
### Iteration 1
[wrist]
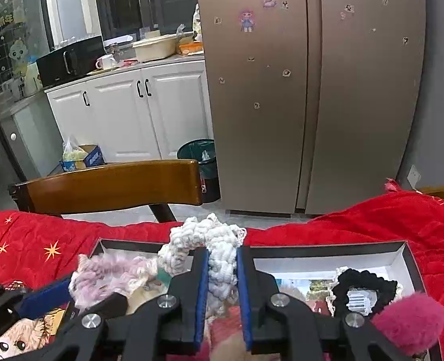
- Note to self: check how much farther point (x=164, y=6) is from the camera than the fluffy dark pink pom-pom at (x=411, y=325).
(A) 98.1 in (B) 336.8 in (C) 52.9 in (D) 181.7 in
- C
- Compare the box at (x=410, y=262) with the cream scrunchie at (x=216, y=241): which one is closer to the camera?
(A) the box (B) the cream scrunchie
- B

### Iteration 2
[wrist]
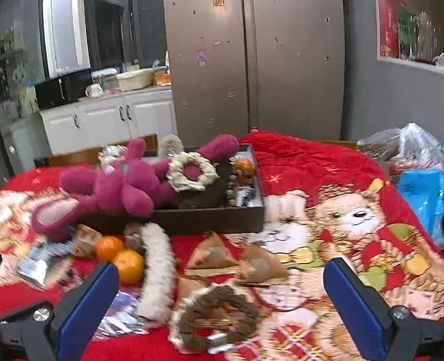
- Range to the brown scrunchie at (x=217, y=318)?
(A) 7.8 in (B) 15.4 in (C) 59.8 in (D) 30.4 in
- A
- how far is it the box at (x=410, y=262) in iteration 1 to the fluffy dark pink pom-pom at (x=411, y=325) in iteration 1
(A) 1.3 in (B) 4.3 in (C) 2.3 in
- B
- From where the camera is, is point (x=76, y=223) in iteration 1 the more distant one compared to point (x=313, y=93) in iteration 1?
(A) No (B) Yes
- A

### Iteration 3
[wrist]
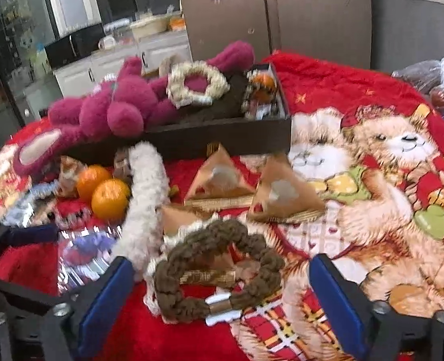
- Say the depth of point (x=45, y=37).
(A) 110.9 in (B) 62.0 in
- B
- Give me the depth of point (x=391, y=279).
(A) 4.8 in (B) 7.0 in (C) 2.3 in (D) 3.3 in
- A

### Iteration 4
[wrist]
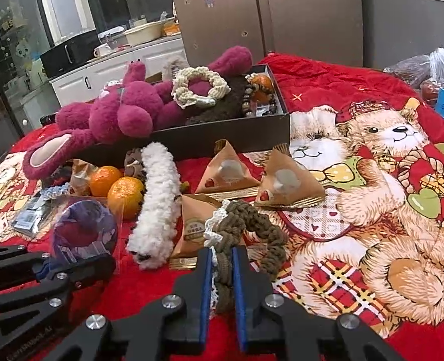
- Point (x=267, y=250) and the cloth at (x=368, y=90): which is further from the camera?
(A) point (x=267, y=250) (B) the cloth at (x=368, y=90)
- B
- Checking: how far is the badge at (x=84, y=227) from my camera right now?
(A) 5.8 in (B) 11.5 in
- A
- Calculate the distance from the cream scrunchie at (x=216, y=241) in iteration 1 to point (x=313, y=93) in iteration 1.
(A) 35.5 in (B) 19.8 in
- A
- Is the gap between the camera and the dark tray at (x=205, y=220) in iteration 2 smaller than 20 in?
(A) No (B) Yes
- B
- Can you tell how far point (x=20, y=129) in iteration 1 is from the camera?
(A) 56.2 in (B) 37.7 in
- A
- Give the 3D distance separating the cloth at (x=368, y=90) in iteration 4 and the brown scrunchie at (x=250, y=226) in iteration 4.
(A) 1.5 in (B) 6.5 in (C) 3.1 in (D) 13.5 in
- D
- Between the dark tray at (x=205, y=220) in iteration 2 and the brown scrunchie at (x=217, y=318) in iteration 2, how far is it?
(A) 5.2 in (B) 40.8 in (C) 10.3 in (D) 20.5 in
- A
